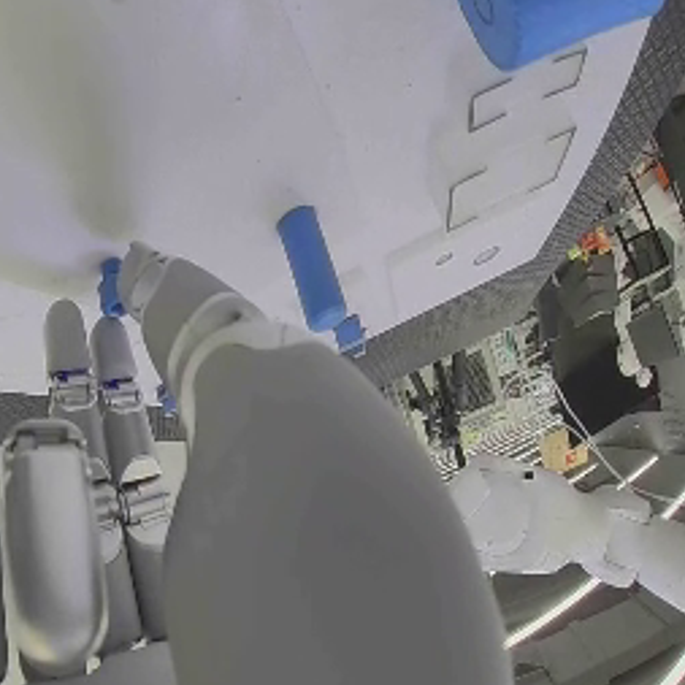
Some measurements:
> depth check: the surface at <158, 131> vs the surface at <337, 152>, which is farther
Farther: the surface at <337, 152>
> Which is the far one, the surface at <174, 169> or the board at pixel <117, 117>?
The surface at <174, 169>, I'd say.
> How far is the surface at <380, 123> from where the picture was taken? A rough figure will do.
The camera is 14 cm from the surface at <380, 123>.
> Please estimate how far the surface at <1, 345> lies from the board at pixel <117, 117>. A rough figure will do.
About 12 cm.
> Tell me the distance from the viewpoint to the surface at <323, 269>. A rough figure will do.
14 cm, roughly.
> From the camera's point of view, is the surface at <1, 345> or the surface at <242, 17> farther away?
The farther one is the surface at <1, 345>.
